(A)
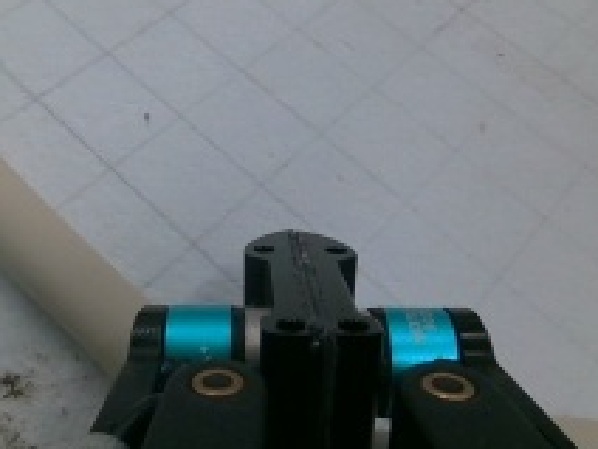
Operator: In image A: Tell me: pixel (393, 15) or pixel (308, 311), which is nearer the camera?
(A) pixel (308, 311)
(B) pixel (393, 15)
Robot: (A) pixel (308, 311)
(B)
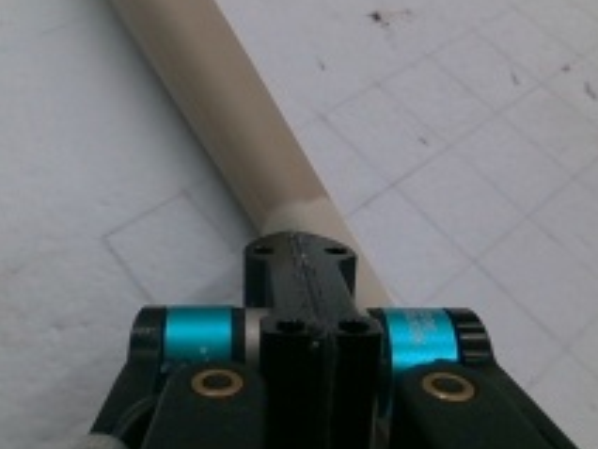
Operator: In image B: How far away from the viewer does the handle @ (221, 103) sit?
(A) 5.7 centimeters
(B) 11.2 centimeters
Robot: (B) 11.2 centimeters
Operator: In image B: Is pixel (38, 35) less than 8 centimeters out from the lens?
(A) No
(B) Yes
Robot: (A) No
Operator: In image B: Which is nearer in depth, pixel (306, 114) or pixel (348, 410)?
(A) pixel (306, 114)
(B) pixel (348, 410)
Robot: (B) pixel (348, 410)
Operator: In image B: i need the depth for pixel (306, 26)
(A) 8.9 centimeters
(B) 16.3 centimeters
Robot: (B) 16.3 centimeters
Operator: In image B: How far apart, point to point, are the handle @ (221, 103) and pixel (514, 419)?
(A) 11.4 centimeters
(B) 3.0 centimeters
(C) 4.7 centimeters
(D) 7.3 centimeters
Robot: (D) 7.3 centimeters
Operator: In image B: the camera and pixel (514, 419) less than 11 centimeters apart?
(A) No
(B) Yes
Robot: (B) Yes
